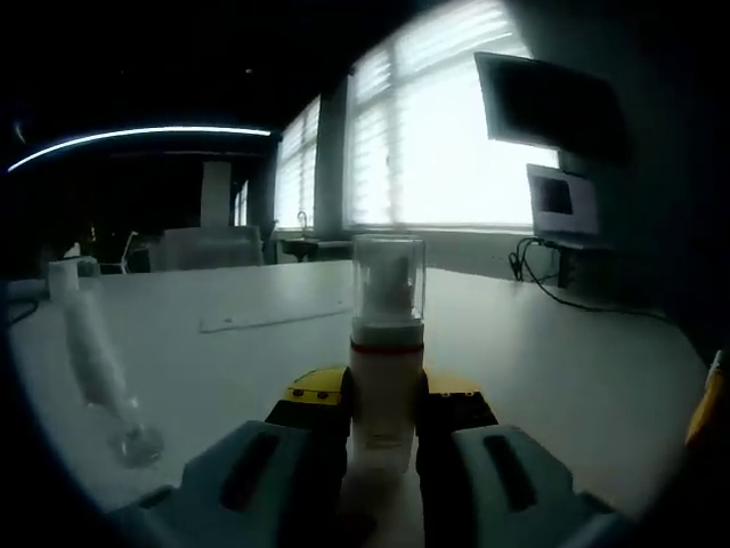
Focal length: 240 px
### What's the length of the vector from the flat white strip at (x=274, y=317) to point (x=339, y=405), in inches? Round it. Return JSON.
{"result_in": 12}

### For this image, determine the depth of the monitor at (x=548, y=103). Measure in inches. Round it. Return JSON.
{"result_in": 20}

### the camera and the white pump bottle at (x=386, y=383) less than 8 in apart? Return JSON.
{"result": true}

### In three-dimensional space, how far apart are the monitor at (x=548, y=103) and the white pump bottle at (x=386, y=383), in inches? Round it. Return JSON.
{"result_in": 36}

### I'd like the distance from the camera to the flat white strip at (x=274, y=317). Measure in inches. Round it. Return JSON.
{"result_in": 13}

### Find the distance between point (x=422, y=386) and the camera. Measure in inches. Round it. Return JSON.
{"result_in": 4}

### Please report the distance between the lens and point (x=274, y=249). Measure in inches. Round it. Return JSON.
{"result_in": 97}

